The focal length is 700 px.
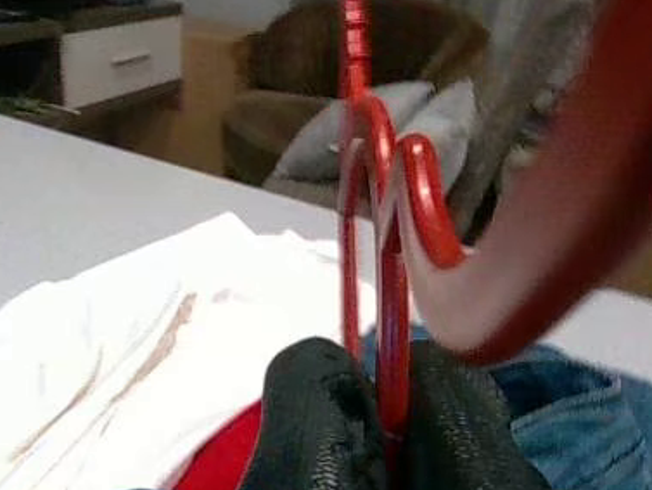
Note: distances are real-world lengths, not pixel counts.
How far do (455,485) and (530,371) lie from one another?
0.232 m

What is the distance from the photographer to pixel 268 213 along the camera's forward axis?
647 mm

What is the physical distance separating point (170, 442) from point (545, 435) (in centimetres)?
17.4

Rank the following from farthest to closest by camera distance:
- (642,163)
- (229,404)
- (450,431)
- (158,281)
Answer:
(158,281) → (229,404) → (450,431) → (642,163)

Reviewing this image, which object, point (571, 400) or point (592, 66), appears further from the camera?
point (571, 400)

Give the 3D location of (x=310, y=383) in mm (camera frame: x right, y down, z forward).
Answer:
(-2, 16, 77)

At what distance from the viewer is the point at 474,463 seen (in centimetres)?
6.5

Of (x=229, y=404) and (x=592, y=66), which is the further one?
(x=229, y=404)

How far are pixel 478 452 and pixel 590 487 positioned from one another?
0.194 metres

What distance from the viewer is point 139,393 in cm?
36.5

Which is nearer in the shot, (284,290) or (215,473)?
(215,473)

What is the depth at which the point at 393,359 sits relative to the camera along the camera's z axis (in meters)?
0.079

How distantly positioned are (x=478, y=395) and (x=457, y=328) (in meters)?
0.019

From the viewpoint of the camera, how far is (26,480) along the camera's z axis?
28.2 cm

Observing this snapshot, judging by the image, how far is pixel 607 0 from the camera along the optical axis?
4.5 cm

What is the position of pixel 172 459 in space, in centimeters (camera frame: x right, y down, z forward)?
(-6.9, 9.6, 30.3)

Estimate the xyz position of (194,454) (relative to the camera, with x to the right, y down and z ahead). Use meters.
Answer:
(-0.059, 0.095, 0.305)

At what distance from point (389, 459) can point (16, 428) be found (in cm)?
31.1

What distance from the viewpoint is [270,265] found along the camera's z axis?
55.4cm

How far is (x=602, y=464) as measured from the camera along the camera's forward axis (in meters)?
0.236

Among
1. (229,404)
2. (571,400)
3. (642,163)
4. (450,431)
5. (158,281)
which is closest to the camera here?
(642,163)

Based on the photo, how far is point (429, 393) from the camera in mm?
75

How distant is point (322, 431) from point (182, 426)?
0.936 feet
